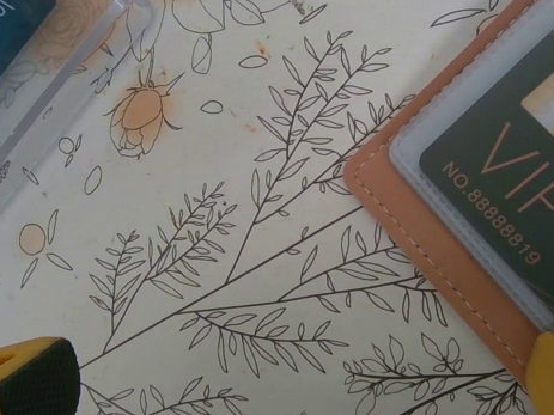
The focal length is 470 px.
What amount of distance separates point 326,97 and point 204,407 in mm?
82

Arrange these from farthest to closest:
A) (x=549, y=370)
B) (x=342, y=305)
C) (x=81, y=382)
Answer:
(x=81, y=382) > (x=342, y=305) > (x=549, y=370)

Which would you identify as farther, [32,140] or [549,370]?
[32,140]

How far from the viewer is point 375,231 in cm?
10.8

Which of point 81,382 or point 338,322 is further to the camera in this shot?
point 81,382

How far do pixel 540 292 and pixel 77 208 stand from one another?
0.116 meters

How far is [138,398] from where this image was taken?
12.5 cm

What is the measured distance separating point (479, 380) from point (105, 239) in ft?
0.322

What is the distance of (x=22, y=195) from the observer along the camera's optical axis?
0.455 ft

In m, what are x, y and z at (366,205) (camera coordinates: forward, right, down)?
(0.108, 0.021, -0.001)

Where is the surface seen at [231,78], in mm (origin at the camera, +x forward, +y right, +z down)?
(120, -12, -33)

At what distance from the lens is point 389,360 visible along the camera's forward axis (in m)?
0.106

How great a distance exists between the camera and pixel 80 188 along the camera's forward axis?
0.435 feet

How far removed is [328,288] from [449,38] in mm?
64

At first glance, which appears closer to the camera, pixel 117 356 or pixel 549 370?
pixel 549 370

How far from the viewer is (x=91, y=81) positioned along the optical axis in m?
0.132

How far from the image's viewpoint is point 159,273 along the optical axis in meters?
0.124

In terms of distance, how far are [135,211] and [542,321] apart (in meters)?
0.099

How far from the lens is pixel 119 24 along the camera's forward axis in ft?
0.424

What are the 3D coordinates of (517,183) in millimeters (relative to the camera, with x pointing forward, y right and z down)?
(90, 47, -5)

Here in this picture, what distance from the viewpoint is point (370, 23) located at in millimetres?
110

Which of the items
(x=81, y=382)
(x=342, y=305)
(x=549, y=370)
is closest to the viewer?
(x=549, y=370)

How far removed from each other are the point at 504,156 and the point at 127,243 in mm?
94
